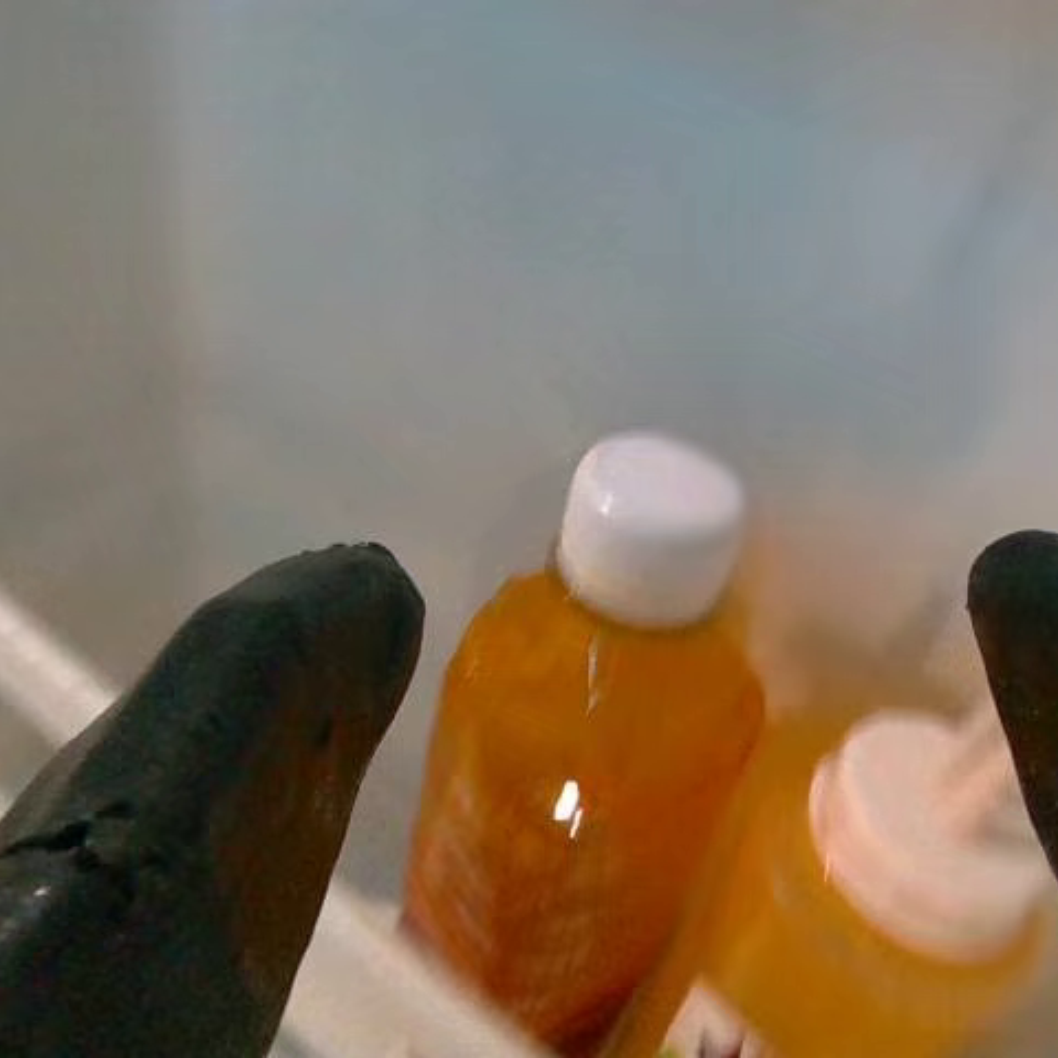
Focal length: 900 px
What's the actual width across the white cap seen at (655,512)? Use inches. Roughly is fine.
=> 1 inch.
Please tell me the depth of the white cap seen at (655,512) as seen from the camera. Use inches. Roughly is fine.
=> 6 inches.
